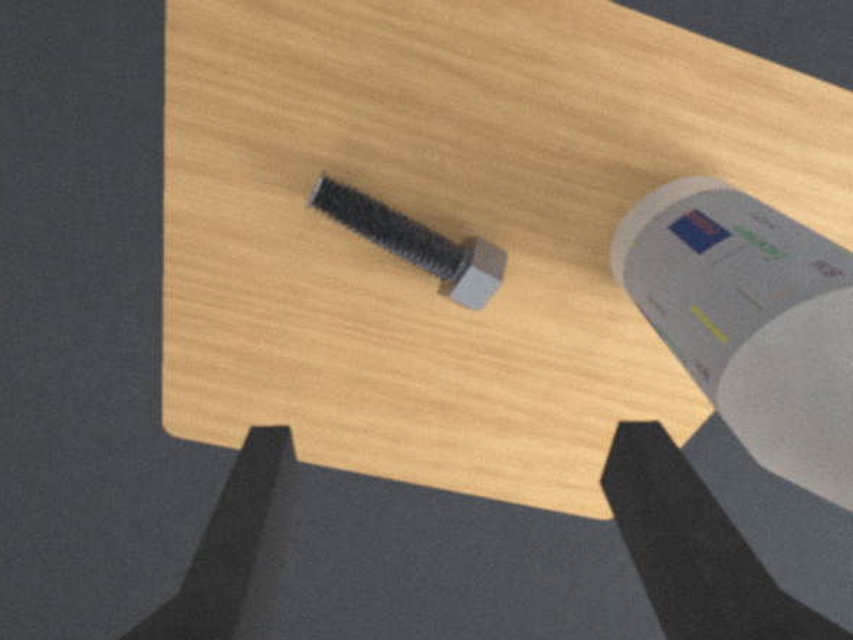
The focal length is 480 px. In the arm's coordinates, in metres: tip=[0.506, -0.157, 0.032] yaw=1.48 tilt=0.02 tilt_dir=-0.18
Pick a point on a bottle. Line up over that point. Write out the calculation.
Bottle: at (751, 321)
Where the gripper would land: (429, 265)
Offset right in the picture ~ 0.077 m
Offset up in the picture ~ 0.014 m, after correcting for the viewing angle (in raw pixels, the point is below the landing spot)
Picture right, in the arm's axes = (cos(yaw), sin(yaw)) = (cos(1.48), sin(1.48)) = (0.091, 0.996)
Picture up, in the arm's axes = (-sin(yaw), cos(yaw)) = (-0.996, 0.091)
Move = offset right * picture right + offset up * picture up = 0.077 * (0.091, 0.996) + 0.014 * (-0.996, 0.091) = (-0.007, 0.078) m
Target = tip + move = (0.506, -0.157) + (-0.007, 0.078) = (0.499, -0.079) m
Distance to move = sqrt((-0.007)**2 + 0.078**2) = 0.078 m
Lined up before the move (within 0.02 m)? 0.078 >= 0.02, so no
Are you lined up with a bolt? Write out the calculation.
Bolt: at (416, 243)
Where the gripper would land: (429, 265)
Offset right in the picture ~ -0.005 m
Offset up in the picture ~ 0.011 m
Picture right, in the arm's axes = (cos(yaw), sin(yaw)) = (cos(1.48), sin(1.48)) = (0.091, 0.996)
Picture up, in the arm's axes = (-sin(yaw), cos(yaw)) = (-0.996, 0.091)
Move = offset right * picture right + offset up * picture up = -0.005 * (0.091, 0.996) + 0.011 * (-0.996, 0.091) = (-0.011, -0.004) m
Target = tip + move = (0.506, -0.157) + (-0.011, -0.004) = (0.495, -0.161) m
Distance to move = sqrt((-0.011)**2 + (-0.004)**2) = 0.012 m
Lined up (within 0.02 m)? 0.012 < 0.02, so yes
